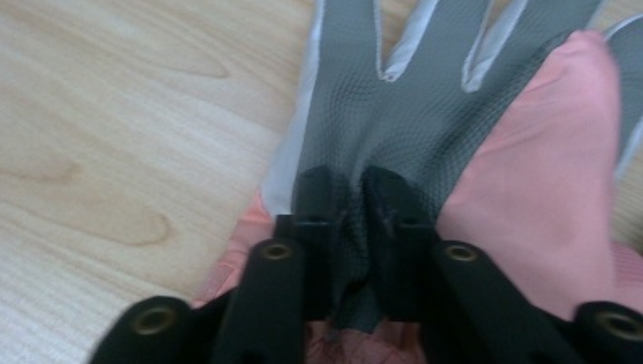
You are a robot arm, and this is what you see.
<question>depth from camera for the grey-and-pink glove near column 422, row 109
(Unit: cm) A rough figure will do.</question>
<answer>Maybe 12 cm.</answer>
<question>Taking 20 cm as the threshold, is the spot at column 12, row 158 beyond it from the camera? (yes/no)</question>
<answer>No</answer>
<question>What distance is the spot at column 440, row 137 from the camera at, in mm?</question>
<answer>It's about 121 mm away.</answer>
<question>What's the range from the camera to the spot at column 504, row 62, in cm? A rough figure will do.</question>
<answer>Estimated at 13 cm.</answer>
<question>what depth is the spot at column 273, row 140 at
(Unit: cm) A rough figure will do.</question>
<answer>The depth is 13 cm.</answer>
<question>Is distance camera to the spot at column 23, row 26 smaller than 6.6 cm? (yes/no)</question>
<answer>No</answer>
